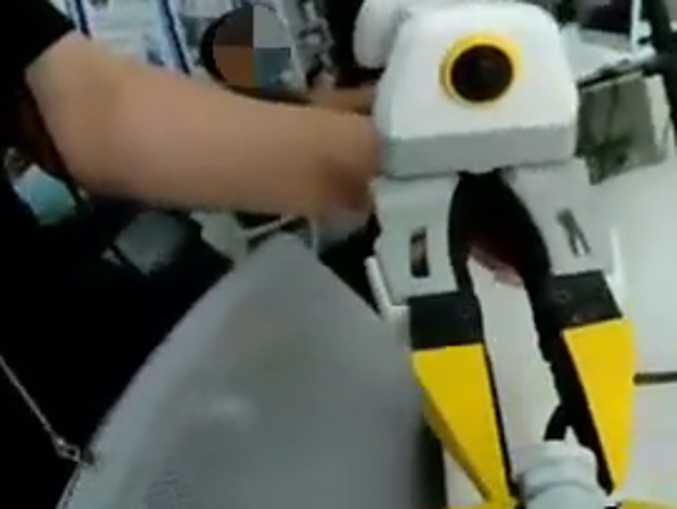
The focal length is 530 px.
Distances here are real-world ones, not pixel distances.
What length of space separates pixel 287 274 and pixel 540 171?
236 mm

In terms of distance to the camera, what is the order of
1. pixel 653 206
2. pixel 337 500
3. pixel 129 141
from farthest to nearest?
pixel 653 206 → pixel 129 141 → pixel 337 500

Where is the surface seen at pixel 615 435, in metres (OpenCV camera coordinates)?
(0.068, 0.048, 0.117)

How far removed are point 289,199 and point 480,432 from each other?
0.223m

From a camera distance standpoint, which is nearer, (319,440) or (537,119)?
(537,119)

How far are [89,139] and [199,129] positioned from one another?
0.283ft

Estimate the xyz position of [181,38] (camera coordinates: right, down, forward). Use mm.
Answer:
(-986, -1174, 2809)

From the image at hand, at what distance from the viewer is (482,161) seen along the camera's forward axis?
19.6 cm

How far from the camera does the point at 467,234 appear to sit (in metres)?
0.201

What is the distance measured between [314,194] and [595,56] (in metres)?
0.515

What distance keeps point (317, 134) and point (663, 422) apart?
268 mm

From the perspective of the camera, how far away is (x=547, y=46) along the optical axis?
0.541ft

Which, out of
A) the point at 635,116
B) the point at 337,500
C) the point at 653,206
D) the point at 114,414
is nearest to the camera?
the point at 114,414

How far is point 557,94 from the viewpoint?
0.569 ft

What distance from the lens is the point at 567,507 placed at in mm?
101

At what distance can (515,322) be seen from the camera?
0.430 meters

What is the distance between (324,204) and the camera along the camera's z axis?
322 millimetres

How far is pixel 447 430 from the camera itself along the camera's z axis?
5.25 inches

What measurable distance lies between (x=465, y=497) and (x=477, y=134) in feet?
0.707

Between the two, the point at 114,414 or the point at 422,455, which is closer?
the point at 114,414

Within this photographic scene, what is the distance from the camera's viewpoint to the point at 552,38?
164 millimetres

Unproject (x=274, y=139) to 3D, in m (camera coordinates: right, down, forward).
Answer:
(-0.041, -0.067, 0.316)

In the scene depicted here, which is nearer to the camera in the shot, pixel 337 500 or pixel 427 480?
pixel 337 500
